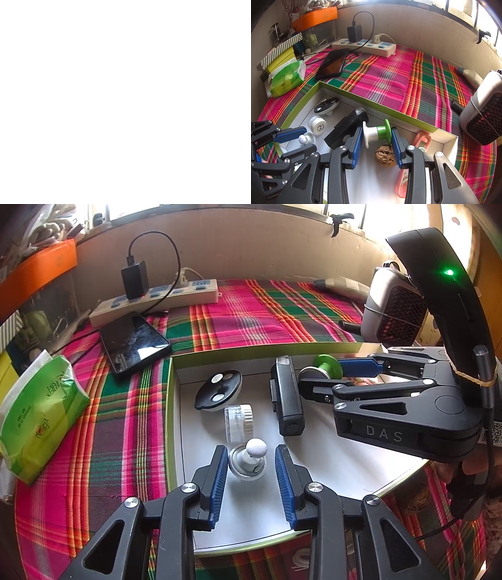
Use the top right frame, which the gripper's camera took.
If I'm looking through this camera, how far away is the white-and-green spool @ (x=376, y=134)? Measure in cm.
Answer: It's about 10.6 centimeters away.
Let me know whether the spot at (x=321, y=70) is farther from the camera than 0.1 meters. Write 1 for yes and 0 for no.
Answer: 1
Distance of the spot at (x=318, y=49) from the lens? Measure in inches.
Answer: About 13.9 inches.
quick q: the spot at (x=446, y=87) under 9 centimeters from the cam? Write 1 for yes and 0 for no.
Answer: 0
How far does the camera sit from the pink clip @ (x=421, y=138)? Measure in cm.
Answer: Approximately 10.7 centimeters.
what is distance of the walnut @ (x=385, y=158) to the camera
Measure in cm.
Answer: That's 9.4 centimeters.
